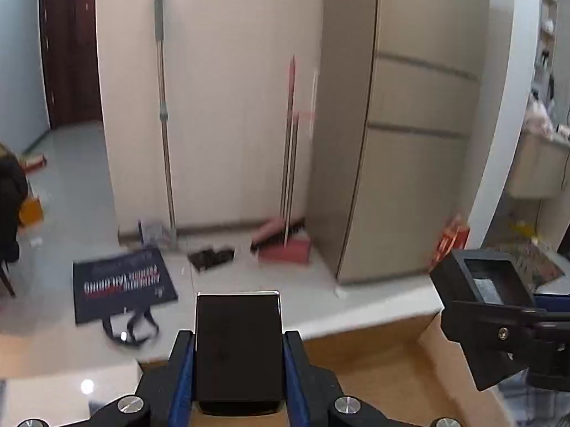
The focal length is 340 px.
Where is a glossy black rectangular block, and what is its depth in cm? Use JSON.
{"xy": [237, 377], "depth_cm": 10.3}
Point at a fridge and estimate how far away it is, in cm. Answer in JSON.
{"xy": [404, 101], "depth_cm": 97.1}
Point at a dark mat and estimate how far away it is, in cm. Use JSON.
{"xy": [122, 286], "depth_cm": 139.4}
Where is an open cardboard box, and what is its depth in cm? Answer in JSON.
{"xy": [377, 387], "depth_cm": 23.0}
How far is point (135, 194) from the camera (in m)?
1.514
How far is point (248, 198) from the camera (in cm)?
163.6
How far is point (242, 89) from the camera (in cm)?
131.5
